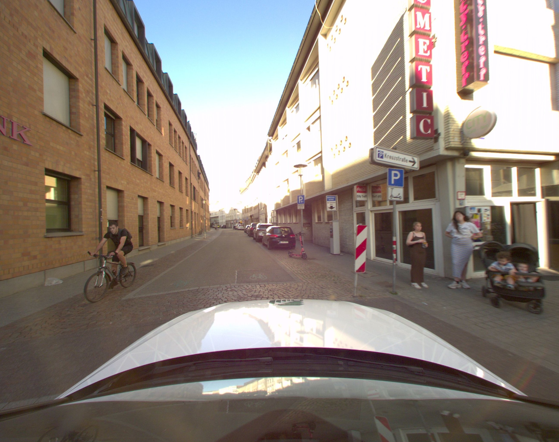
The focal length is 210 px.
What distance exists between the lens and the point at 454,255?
4.83 m

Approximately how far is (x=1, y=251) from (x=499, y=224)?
43.0 feet

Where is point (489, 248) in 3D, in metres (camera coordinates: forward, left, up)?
(4.25, -4.20, -0.57)

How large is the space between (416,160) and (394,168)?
717 millimetres

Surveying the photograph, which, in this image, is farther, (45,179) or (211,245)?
(211,245)

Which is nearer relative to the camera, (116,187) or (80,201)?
(80,201)

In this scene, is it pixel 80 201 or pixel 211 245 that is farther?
pixel 211 245

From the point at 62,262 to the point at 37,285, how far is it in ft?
3.34

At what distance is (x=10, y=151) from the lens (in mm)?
5475

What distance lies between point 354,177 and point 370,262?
142 inches

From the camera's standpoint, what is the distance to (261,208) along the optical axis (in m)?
39.4

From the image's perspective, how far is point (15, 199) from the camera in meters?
5.57

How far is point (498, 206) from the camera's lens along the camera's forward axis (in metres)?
5.89

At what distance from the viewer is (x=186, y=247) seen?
1644 centimetres

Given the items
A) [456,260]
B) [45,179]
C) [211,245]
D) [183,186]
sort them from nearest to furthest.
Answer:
[456,260], [45,179], [211,245], [183,186]

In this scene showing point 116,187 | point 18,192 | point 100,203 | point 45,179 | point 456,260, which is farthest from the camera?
point 116,187

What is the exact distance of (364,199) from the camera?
8539mm

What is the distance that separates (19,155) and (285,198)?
17.0 meters

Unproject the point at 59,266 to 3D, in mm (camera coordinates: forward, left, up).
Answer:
(6882, 7369, -1530)

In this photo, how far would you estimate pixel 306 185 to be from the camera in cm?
1470

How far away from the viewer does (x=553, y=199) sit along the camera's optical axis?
19.8ft

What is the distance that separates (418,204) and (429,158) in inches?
62.3

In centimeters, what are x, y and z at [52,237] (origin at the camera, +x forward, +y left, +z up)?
(655, 724, -54)
